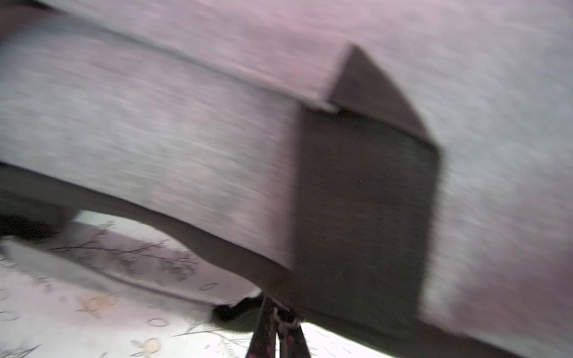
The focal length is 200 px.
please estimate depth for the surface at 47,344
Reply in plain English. The surface at 47,344 appears at a camera distance of 0.109 m.
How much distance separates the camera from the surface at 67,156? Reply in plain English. Along the camera's viewing axis, the surface at 67,156 is 0.067 m out.
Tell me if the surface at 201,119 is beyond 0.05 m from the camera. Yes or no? Yes.
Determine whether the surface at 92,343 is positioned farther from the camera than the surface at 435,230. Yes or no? Yes.
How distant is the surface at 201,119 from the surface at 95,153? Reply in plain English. The actual distance between the surface at 95,153 and the surface at 201,119 is close to 0.037 m.
